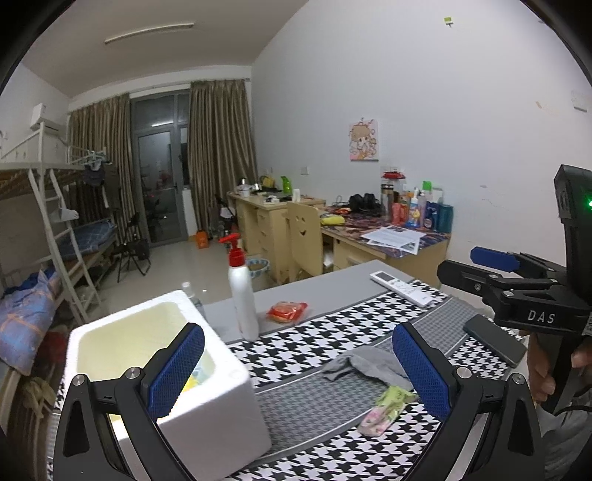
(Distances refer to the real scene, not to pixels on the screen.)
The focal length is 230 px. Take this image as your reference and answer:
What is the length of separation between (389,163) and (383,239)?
0.706m

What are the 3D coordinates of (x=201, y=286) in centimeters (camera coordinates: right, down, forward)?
(-95.1, 28.7, 210.6)

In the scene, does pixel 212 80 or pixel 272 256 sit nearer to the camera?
pixel 272 256

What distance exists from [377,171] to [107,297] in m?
2.908

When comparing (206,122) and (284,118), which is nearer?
(284,118)

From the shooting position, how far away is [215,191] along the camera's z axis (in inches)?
136.94

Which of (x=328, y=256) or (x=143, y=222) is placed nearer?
(x=328, y=256)

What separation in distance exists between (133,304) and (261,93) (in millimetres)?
3334

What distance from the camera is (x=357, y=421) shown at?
0.240 m

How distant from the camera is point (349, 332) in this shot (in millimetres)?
419

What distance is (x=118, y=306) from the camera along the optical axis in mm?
1721

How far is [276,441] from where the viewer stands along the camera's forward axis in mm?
218

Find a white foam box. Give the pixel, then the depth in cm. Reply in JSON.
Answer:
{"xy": [212, 414], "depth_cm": 12.9}

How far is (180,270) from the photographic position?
2.481 meters

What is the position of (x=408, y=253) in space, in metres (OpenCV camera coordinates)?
(0.421, -0.016, 0.799)

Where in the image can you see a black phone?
(494,339)

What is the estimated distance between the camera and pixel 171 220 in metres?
3.428

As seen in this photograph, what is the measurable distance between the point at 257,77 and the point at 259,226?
270.4 cm

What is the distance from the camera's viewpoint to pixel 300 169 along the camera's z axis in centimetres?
233.6
